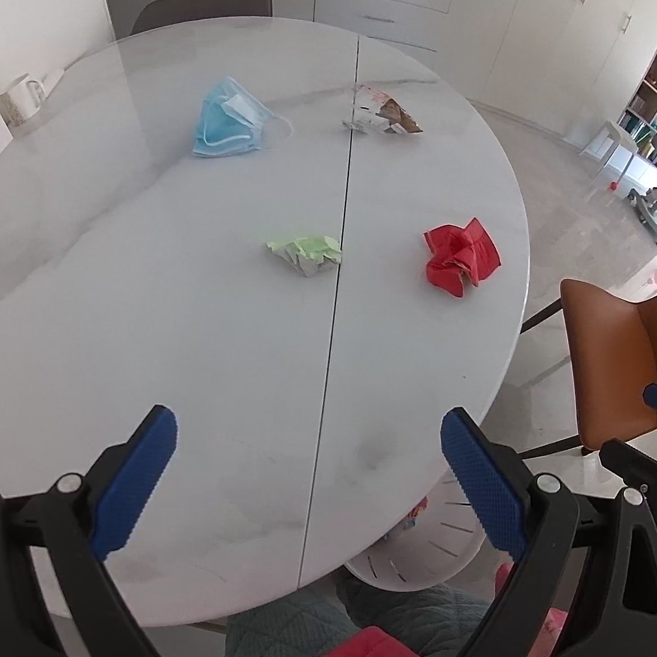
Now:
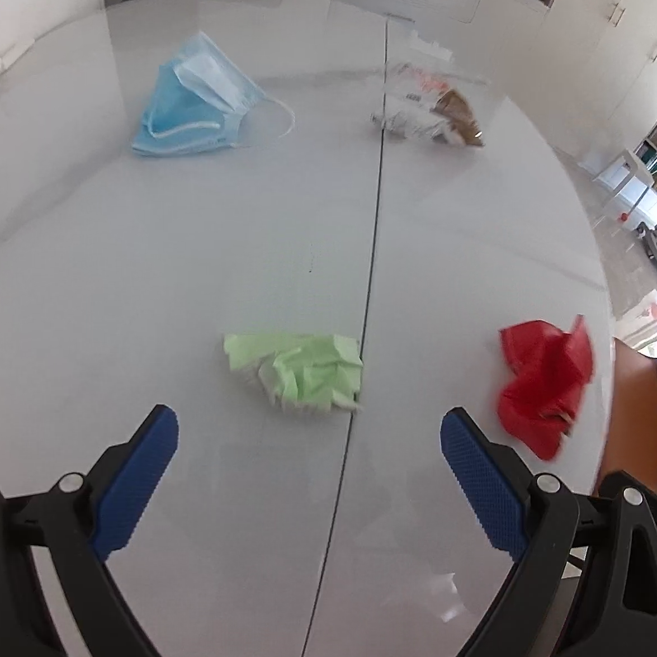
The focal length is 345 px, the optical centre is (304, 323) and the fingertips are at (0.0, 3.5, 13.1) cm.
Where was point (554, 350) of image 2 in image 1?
[455, 236]
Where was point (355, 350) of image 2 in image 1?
[336, 243]
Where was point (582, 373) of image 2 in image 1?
[472, 244]
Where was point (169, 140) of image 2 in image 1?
[218, 147]
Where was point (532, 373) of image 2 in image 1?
[444, 251]
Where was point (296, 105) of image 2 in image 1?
[293, 118]
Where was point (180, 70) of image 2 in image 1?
[224, 105]
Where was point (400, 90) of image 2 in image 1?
[358, 103]
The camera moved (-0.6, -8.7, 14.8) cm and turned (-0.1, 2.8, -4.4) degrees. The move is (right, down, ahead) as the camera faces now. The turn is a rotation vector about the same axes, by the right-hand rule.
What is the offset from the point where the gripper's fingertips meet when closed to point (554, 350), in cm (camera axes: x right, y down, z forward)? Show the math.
Match in image 1: (455, 236)
Lens distortion: too large to triangulate
Estimated depth: about 15.5 cm
Right of the camera: about 14.0 cm
Down from the camera: about 1.5 cm
From the fingertips = (right, down, depth) - fingertips = (14.0, 1.5, 15.5) - (0.0, 3.5, 13.1) = (14.0, -2.0, 2.4) cm
Would the fingertips close on that exact spot? no
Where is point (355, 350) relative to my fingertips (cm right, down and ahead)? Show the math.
Match in image 1: (336, 243)
Lens distortion: small
Corrected for the turn = (336, 243) rotated by (0.1, -2.8, 4.4) degrees = (325, 245)
Shift in y = 245 - 350 = -105 px
Pixels from centre = 245 - 323 = -78 px
Depth = (focal length * move down - pixels from centre * move ahead) / shift = (345 * (-8.7) - (-78) * 14.8) / (-105) = (-3001.5 - (-1154.4)) / (-105) = -1847.1 / (-105) = 17.6 cm
Right of the camera = (x - centre x) * depth / focal length = (355 - 304) * 17.6 / 345 = 2.6 cm
Down from the camera = (y - centre y) * depth / focal length = (350 - 323) * 17.6 / 345 = 1.4 cm
From the fingertips = (right, down, depth) - fingertips = (2.6, 1.4, 17.6) - (0.0, 3.5, 13.1) = (2.6, -2.1, 4.5) cm
Would the fingertips close on that exact spot? no
